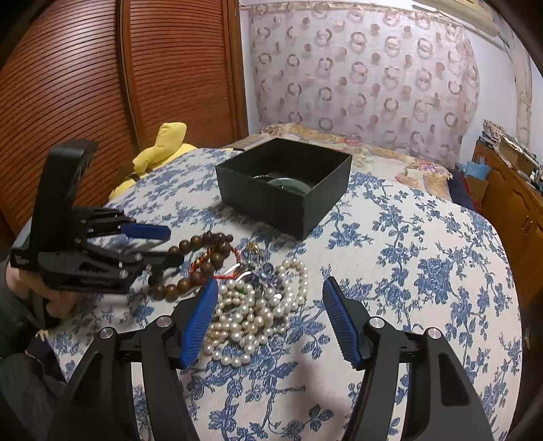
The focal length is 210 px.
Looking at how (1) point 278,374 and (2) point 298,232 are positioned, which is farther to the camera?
(2) point 298,232

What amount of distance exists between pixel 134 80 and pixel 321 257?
3.183 ft

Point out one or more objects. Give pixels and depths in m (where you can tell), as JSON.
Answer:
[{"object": "floral quilt", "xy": [391, 159], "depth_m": 1.049}, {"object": "green bangle", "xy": [291, 184]}, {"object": "pearl strands", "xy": [257, 306]}, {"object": "black box", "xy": [324, 190], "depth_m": 0.212}]

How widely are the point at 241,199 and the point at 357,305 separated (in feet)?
0.626

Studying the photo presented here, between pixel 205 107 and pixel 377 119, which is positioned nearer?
pixel 205 107

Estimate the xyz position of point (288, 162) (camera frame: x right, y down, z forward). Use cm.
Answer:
(2.8, -10.4, 31.6)

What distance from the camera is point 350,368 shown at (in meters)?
0.119

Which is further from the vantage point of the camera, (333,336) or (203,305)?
(333,336)

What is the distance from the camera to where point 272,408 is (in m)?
0.103

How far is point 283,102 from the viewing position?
191.2cm

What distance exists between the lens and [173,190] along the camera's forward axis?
32.4 centimetres

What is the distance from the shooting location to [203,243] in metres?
0.219

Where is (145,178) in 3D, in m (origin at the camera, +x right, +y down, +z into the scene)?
(-0.264, -0.106, 0.377)

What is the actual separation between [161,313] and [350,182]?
0.306 m

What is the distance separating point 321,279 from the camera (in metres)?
0.182

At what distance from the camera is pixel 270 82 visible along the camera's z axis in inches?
71.38

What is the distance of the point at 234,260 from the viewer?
205 mm

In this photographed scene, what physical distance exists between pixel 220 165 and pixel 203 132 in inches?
39.53
